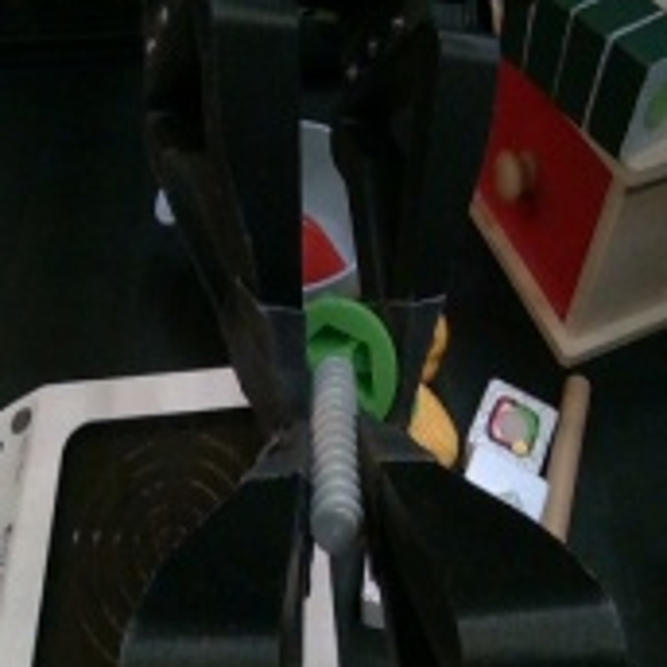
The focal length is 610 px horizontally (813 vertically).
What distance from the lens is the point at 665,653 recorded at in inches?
10.75

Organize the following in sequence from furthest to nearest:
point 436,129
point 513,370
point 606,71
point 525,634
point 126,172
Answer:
point 126,172, point 513,370, point 606,71, point 436,129, point 525,634

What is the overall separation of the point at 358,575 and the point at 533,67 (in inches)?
8.21

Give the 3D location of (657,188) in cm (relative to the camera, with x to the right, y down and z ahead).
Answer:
(15.7, -5.3, 30.5)

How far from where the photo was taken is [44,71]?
0.537 metres

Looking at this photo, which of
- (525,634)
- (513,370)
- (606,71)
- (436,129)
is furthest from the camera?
(513,370)

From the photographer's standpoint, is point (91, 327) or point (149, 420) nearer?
point (149, 420)

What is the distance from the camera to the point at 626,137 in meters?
0.279

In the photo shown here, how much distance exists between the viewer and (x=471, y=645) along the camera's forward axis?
0.071 meters

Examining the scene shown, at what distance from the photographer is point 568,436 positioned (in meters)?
0.318

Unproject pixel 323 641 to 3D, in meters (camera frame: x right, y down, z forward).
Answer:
(-0.004, 0.095, 0.245)

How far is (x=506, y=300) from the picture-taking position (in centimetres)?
39.0

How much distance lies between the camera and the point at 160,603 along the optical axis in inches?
3.01

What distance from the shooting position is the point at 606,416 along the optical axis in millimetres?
344

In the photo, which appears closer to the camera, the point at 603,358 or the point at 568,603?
the point at 568,603

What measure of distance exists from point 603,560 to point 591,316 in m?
0.106

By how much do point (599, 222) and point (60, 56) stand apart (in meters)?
0.464

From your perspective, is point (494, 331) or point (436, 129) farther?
point (494, 331)

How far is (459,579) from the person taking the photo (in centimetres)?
8.0

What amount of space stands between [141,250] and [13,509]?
0.173 metres

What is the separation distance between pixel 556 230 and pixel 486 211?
0.071 metres

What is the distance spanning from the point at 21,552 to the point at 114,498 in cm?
4.3

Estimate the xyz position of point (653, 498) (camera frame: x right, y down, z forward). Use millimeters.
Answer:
(165, 64, 317)
